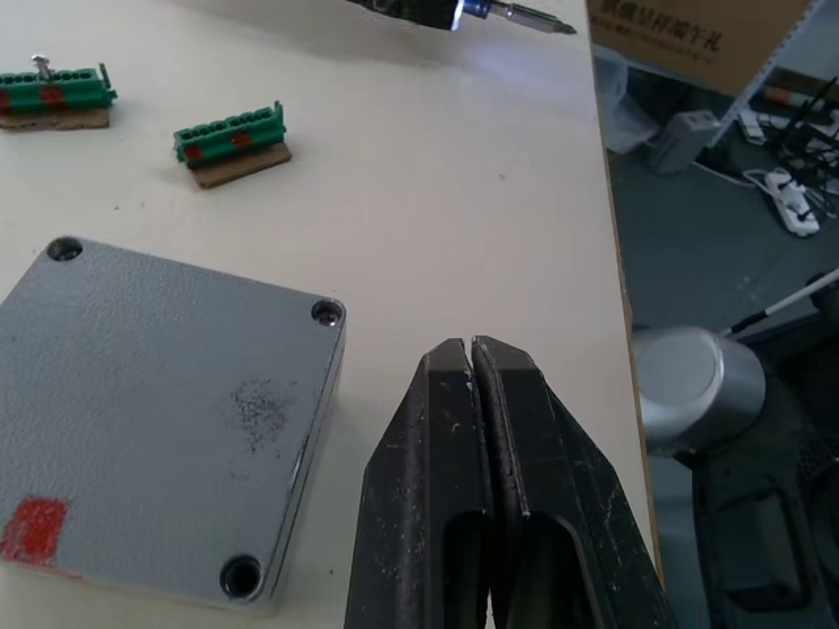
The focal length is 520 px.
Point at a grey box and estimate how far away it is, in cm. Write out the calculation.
Pixel: (167, 387)
Endpoints: (111, 583), (187, 266)
Span in the image = sqrt((187 - 111)**2 + (583 - 266)**2) = 326 px
Actual span ~ 7.3 cm
Depth = focal length * actual span / span in the image = 520 * 7.3 / 326 = 11.6 cm
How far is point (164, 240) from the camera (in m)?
0.204
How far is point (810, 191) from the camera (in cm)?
143.4
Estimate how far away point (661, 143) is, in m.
1.344
